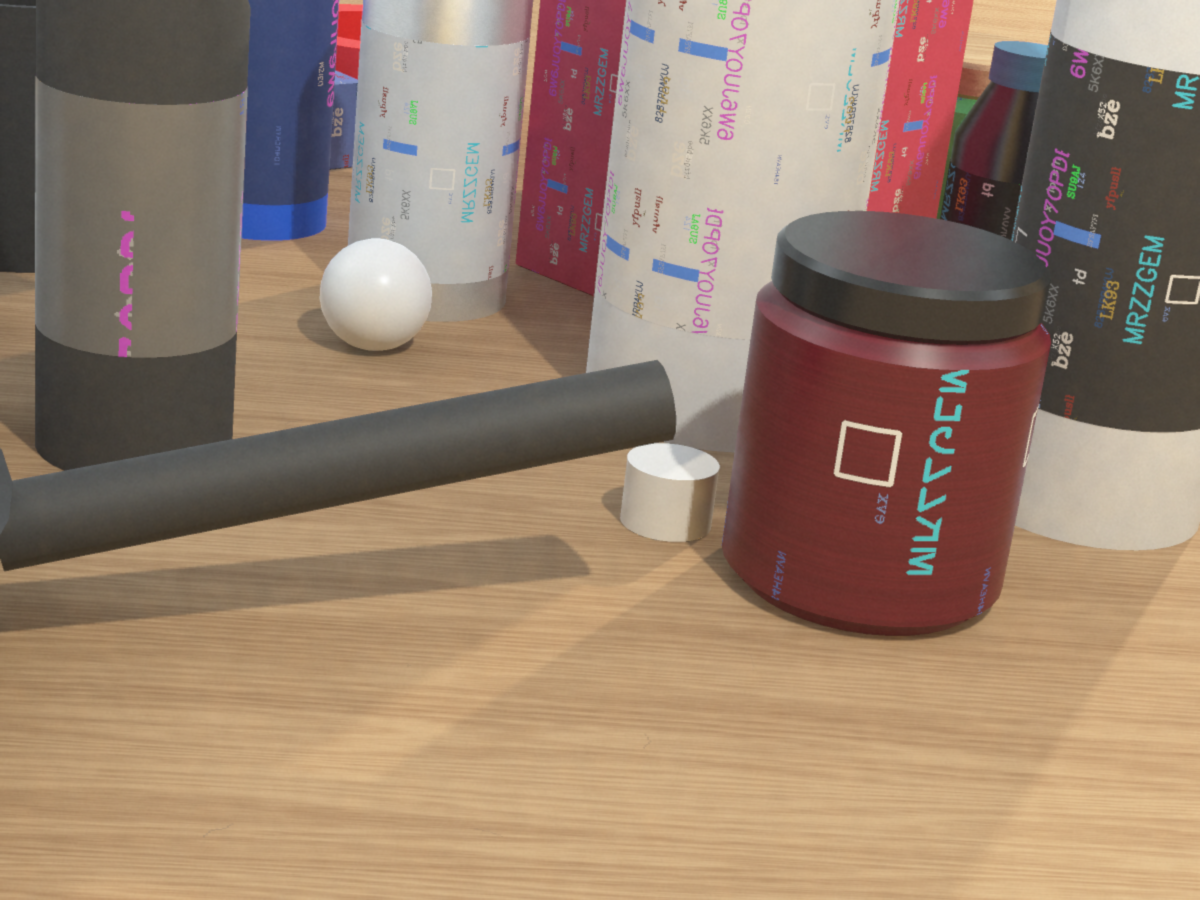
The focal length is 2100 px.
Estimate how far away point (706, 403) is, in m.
0.69
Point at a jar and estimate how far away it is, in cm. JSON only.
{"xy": [886, 421], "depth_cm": 55.4}
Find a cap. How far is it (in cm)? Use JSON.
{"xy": [669, 492], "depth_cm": 62.0}
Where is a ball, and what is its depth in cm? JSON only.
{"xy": [375, 294], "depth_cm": 72.8}
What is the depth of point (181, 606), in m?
0.56
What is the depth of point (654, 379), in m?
0.54
